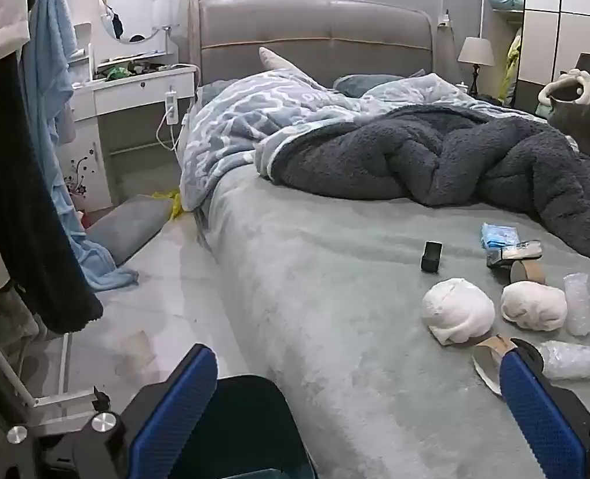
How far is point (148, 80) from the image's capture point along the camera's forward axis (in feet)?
4.623

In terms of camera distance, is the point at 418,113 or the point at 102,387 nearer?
the point at 418,113

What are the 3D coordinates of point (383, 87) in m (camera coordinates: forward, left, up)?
(1.657, -0.426, 0.777)

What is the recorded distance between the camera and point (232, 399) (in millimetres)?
485

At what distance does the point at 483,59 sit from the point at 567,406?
2.723 m

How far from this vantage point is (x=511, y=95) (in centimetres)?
218.5

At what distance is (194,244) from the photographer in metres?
1.398

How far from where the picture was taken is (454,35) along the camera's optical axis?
2122 millimetres

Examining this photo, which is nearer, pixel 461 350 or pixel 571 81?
pixel 461 350

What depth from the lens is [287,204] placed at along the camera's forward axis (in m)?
0.610

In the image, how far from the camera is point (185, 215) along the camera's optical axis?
163.6 centimetres

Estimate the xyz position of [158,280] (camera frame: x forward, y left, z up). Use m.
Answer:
(1.190, 0.486, -0.140)

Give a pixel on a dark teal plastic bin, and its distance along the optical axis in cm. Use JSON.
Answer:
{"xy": [247, 468], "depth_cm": 57.4}

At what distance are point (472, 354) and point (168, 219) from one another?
1513 millimetres

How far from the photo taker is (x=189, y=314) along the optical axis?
3.378 feet

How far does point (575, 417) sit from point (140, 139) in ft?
6.524

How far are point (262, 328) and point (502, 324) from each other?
0.298m

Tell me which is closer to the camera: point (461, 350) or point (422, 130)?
point (461, 350)
